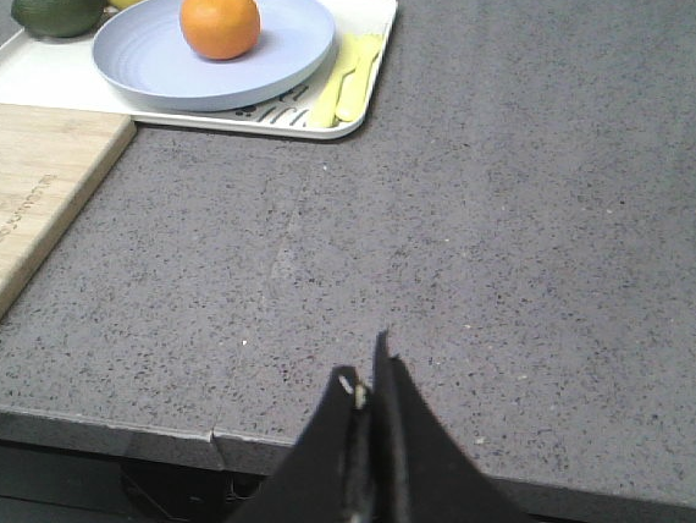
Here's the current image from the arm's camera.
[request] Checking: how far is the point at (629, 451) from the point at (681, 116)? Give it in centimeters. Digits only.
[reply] 31.9
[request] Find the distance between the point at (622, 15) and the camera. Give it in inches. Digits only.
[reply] 24.5
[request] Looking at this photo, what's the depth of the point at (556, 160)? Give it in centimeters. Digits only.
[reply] 46.8
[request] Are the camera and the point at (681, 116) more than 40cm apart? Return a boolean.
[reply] True
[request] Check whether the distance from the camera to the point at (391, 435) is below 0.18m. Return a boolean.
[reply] True
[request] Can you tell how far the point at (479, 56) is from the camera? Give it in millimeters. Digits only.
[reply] 581
